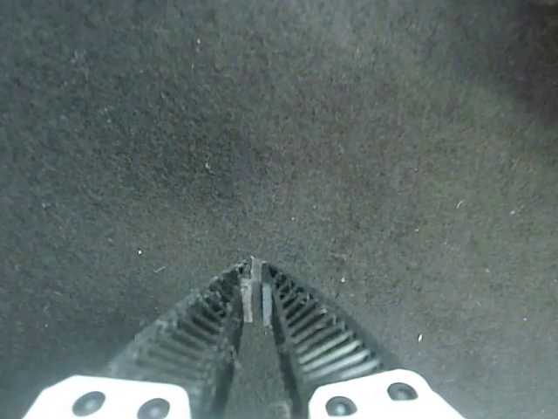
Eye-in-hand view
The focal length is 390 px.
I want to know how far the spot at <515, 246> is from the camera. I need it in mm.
160 millimeters
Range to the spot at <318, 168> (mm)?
151 millimeters
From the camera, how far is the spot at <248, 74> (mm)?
143 millimeters
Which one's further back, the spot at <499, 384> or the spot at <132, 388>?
the spot at <499, 384>
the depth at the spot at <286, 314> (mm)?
102 millimeters
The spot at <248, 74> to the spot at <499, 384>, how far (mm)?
165 millimeters
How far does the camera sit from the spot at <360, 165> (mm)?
151 millimeters
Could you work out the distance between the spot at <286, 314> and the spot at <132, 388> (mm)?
40 millimeters
